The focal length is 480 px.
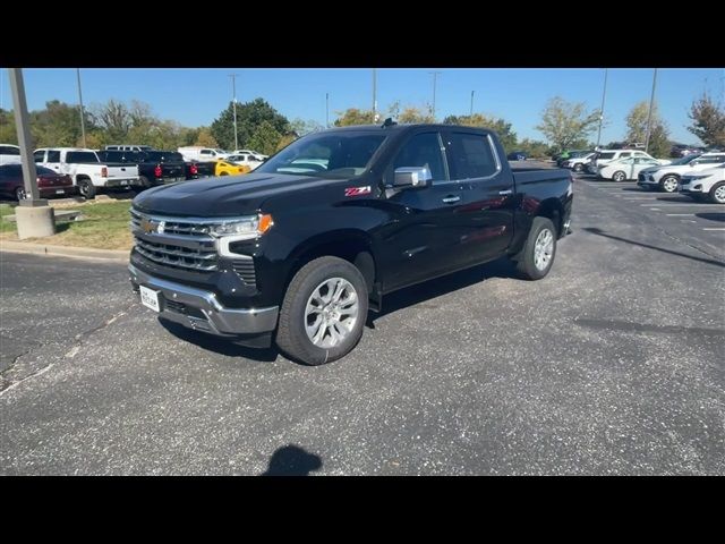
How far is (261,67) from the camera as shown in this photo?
149 inches

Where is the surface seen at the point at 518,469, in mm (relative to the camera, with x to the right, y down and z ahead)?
(847, 1075, 2623)

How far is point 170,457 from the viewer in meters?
2.75

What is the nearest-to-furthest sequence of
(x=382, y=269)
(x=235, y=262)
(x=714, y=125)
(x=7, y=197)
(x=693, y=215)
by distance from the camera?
(x=235, y=262) → (x=382, y=269) → (x=693, y=215) → (x=7, y=197) → (x=714, y=125)

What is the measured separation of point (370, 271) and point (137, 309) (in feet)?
9.19

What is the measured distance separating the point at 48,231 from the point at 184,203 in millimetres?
7179

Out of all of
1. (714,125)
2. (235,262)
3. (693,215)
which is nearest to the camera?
(235,262)

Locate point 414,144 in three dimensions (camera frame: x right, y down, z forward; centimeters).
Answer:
(49, -121, 456)

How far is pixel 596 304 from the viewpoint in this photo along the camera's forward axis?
5.50 meters

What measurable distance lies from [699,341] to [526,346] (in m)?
1.65

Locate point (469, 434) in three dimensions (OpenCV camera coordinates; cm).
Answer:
(65, 99, 295)

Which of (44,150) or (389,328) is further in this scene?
(44,150)

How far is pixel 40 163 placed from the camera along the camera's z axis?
17.7 m

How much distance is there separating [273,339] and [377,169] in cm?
169

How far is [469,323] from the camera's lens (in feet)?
16.0

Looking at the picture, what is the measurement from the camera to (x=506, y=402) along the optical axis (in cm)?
333

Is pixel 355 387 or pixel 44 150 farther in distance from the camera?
pixel 44 150

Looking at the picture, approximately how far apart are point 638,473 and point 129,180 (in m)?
17.9

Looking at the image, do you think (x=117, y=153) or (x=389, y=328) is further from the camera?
(x=117, y=153)

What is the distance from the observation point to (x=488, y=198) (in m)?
5.30

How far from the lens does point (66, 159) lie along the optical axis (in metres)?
17.6

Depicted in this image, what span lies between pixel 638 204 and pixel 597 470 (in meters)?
16.1

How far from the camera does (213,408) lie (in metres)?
3.29
